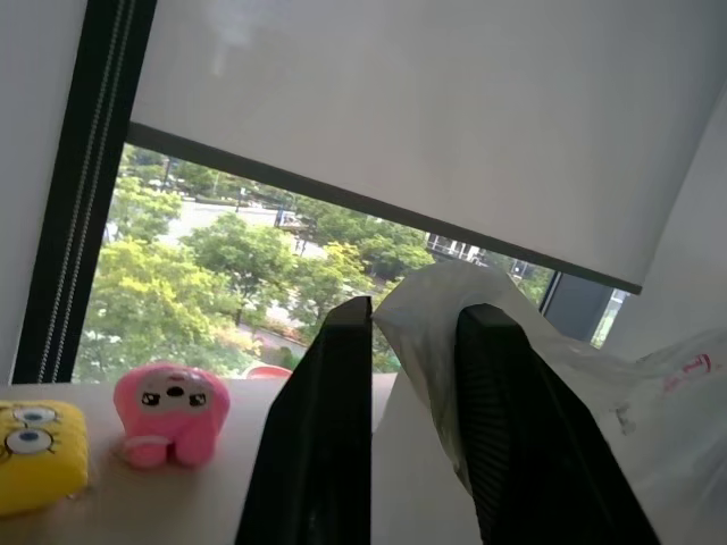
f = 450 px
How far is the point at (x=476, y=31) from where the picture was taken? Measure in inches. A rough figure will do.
32 inches
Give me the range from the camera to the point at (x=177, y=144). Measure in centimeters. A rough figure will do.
65 centimeters
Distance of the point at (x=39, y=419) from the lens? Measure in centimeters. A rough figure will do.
33 centimeters
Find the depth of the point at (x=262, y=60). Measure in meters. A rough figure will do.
0.67 meters
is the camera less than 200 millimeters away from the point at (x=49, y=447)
no
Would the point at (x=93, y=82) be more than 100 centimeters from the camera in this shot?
no
